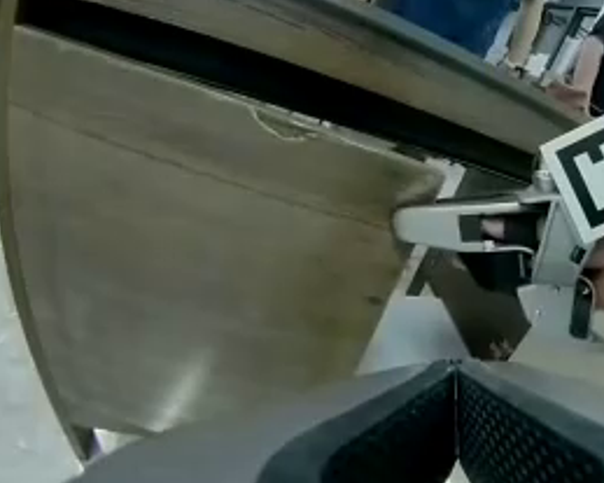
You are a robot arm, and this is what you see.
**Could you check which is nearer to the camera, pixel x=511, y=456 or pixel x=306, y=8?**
pixel x=511, y=456

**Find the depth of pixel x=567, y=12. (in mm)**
about 3569 mm

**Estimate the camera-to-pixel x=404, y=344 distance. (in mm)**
about 724 mm

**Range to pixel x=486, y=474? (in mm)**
about 85 mm

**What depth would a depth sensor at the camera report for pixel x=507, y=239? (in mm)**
about 202 mm

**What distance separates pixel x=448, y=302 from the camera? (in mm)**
about 835 mm

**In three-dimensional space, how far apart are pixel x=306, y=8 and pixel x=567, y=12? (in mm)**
about 6026 mm

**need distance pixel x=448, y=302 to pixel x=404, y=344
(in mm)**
about 197 mm

